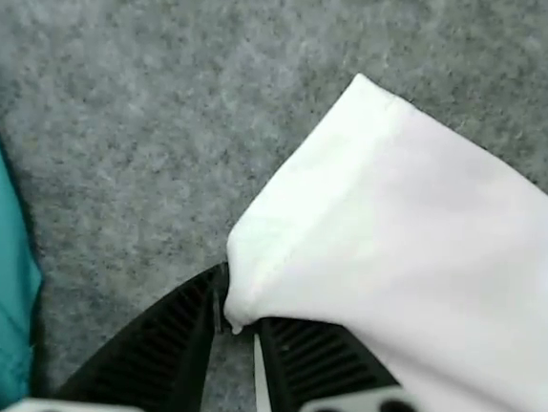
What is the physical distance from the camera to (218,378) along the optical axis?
130 millimetres

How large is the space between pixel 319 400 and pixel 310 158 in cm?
6.3

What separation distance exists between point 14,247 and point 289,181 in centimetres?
7.6

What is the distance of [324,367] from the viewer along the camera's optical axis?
91 mm

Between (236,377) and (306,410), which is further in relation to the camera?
(236,377)

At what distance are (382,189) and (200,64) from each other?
0.202 feet

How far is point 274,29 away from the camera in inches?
4.78

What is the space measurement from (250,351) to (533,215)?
8.9 cm

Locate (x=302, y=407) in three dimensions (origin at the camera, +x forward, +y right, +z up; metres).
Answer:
(0.079, 0.005, -0.036)

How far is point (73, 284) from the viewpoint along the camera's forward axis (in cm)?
12.3

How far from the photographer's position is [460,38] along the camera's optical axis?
0.414 ft

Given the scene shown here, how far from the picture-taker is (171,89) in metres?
0.121

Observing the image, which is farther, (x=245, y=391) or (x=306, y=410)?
(x=245, y=391)

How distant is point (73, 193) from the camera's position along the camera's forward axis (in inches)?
4.77

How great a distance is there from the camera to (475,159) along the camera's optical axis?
125 mm

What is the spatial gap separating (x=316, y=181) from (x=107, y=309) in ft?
0.232

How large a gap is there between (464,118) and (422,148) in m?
0.018

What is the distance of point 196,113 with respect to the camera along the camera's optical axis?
0.400 feet

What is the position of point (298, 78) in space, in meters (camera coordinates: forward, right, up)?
(0.123, 0.007, 0.036)

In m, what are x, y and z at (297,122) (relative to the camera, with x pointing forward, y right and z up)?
(0.124, 0.007, 0.024)
